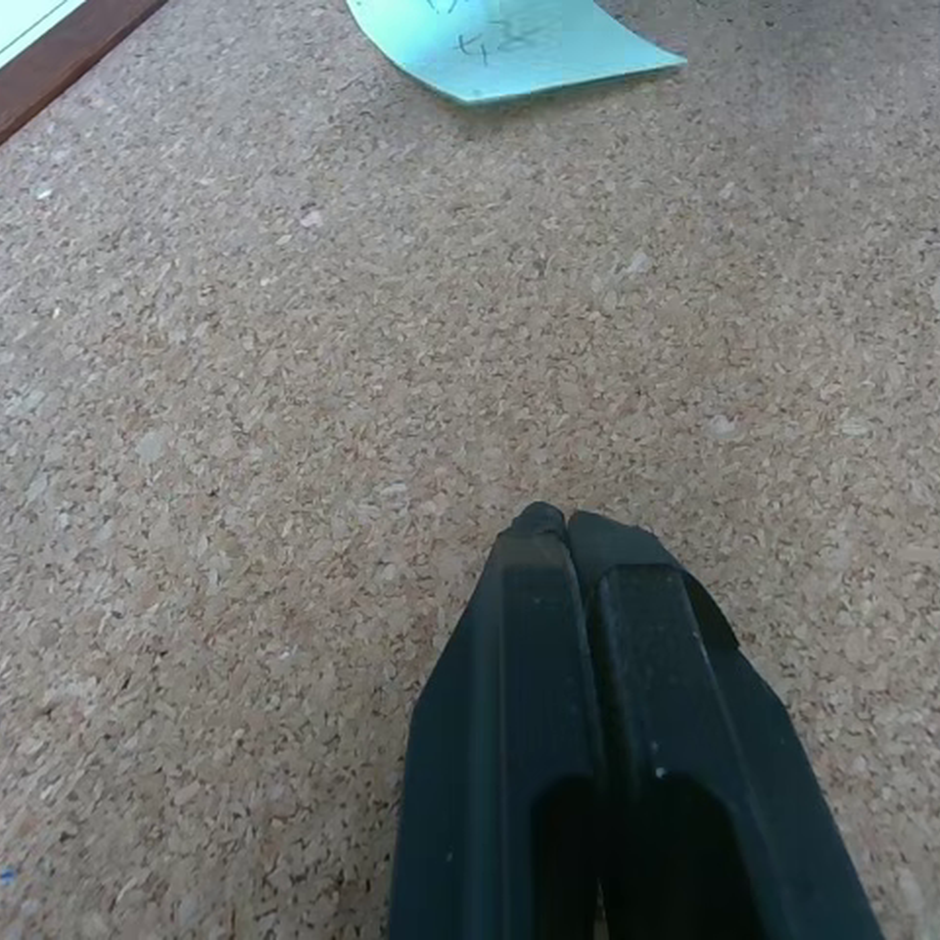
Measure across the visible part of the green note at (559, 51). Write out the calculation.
Physical size ≈ 6.3 cm
Edges: (384, 51), (666, 51)
Apparent size = 666 - 384 = 282 px
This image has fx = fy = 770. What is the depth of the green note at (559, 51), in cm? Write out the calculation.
Distance from the camera = focal length × physical size / apparent size = 770 × 6.3 / 282 = 17.2 cm
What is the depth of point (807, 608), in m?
0.10
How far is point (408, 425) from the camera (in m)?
0.12
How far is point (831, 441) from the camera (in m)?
0.11
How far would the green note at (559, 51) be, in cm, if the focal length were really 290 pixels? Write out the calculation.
Distance from the camera = focal length × physical size / apparent size = 290 × 6.3 / 282 = 6.5 cm
